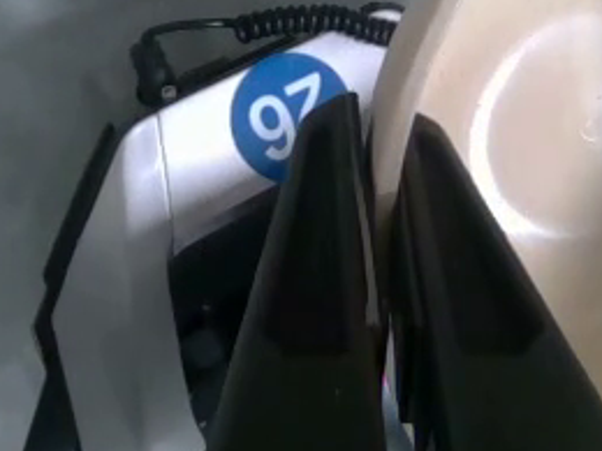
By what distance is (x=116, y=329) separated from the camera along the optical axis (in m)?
0.513

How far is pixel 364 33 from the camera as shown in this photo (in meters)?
0.543

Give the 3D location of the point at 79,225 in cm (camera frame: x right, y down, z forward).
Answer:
(-14.1, -0.1, 48.8)

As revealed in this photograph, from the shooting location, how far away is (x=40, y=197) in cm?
67.6

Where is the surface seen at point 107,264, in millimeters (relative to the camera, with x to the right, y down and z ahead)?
(-125, 25, 498)

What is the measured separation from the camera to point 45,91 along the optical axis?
67.0 cm

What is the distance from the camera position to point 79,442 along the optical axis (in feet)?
1.729

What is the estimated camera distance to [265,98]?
1.688 feet

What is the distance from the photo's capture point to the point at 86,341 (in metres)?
0.507

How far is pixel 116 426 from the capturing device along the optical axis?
530 mm

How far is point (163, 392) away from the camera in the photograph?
540mm
